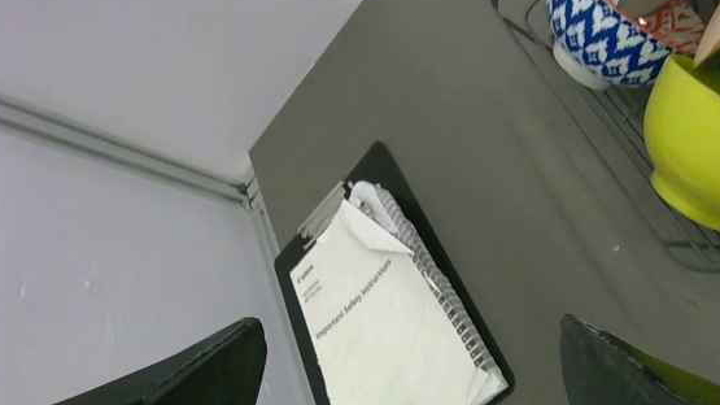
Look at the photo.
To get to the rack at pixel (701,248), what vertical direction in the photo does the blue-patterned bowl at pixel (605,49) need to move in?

down

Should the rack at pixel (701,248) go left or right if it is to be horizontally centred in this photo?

left

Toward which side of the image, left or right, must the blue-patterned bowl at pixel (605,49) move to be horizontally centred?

left

